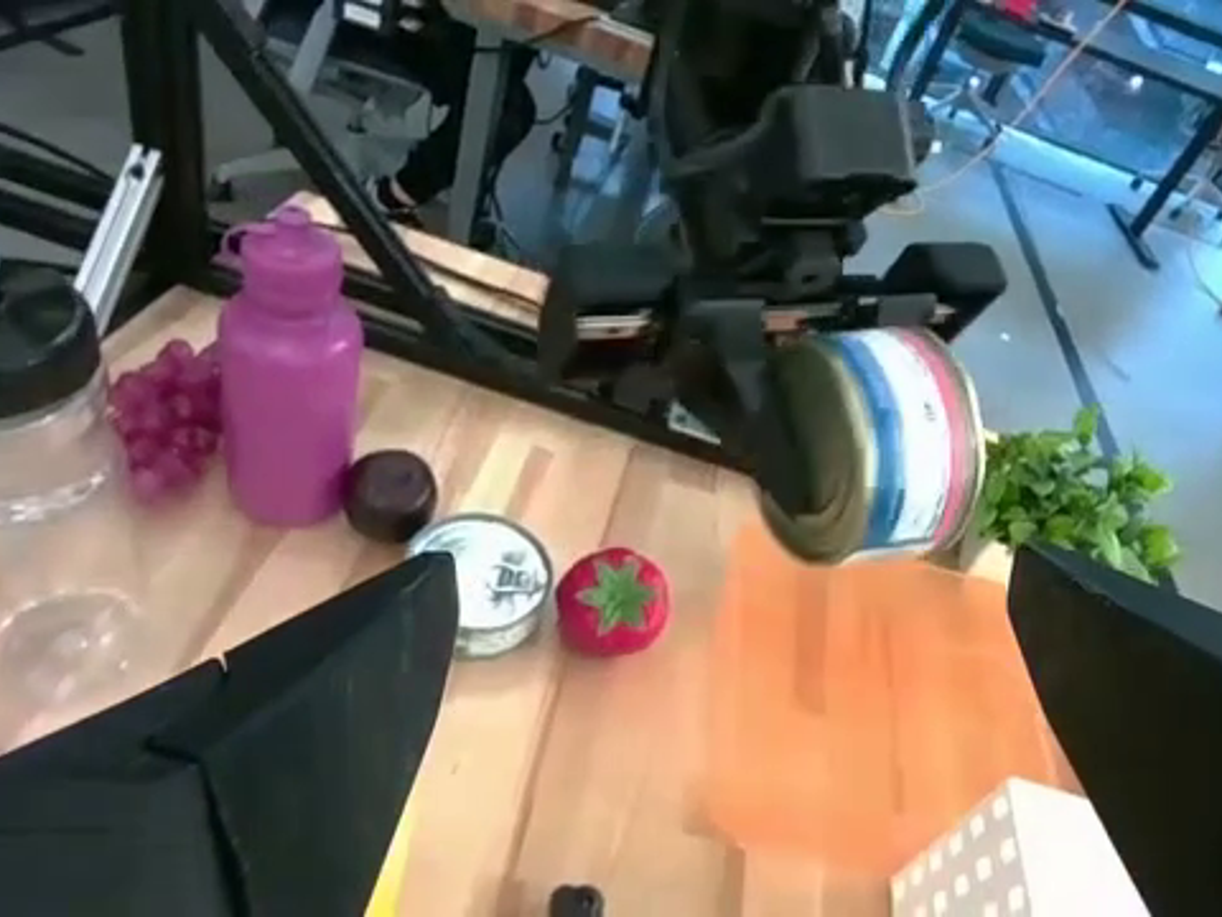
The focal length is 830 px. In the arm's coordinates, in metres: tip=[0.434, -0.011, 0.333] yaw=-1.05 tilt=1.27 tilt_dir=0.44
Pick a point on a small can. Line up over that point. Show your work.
Small can: at (502, 559)
Going straight down, the gripper lands: below the image
Offset right in the image ≈ -0.040 m
Offset up in the image ≈ 0.271 m
Image right, in the arm's axes = (cos(yaw), sin(yaw)) = (cos(-1.05), sin(-1.05)) = (0.498, -0.867)
Image up, in the arm's axes = (-sin(yaw), cos(yaw)) = (0.867, 0.498)
Move = offset right × image right + offset up × image up = -0.040 × (0.498, -0.867) + 0.271 × (0.867, 0.498) = (0.215, 0.170) m
New position = tip + move = (0.434, -0.011) + (0.215, 0.170) = (0.649, 0.159) m
Distance to move = √(0.215² + 0.170²) = 0.274 m
Lined up before moving (within 0.02 m)? 0.274 ≥ 0.02, so no
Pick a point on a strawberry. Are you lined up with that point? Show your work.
Strawberry: at (614, 587)
Going straight down, the gripper lands: below the image
Offset right in the image ≈ 0.026 m
Offset up in the image ≈ 0.246 m
Image right, in the arm's axes = (cos(yaw), sin(yaw)) = (cos(-1.05), sin(-1.05)) = (0.498, -0.867)
Image up, in the arm's axes = (-sin(yaw), cos(yaw)) = (0.867, 0.498)
Move = offset right × image right + offset up × image up = 0.026 × (0.498, -0.867) + 0.246 × (0.867, 0.498) = (0.226, 0.100) m
New position = tip + move = (0.434, -0.011) + (0.226, 0.100) = (0.660, 0.089) m
Distance to move = √(0.226² + 0.100²) = 0.247 m
Lined up (within 0.02 m)? 0.247 ≥ 0.02, so no
